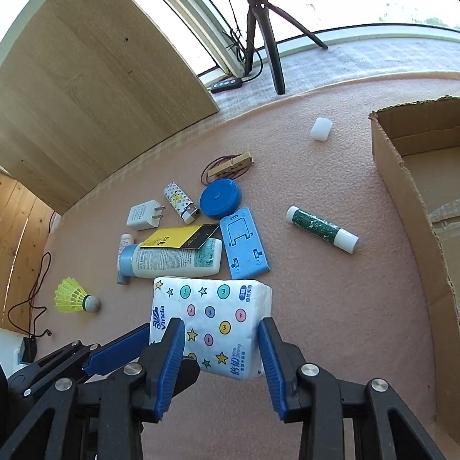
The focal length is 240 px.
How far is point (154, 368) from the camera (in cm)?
7.9
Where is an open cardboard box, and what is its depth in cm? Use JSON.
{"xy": [408, 212], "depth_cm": 13.6}
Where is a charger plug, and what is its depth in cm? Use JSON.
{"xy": [144, 215], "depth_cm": 30.6}
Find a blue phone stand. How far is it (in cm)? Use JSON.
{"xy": [246, 246], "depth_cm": 22.9}
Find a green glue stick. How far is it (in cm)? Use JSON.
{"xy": [321, 229], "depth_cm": 18.8}
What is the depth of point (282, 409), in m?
0.065
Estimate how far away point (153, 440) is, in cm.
21.3
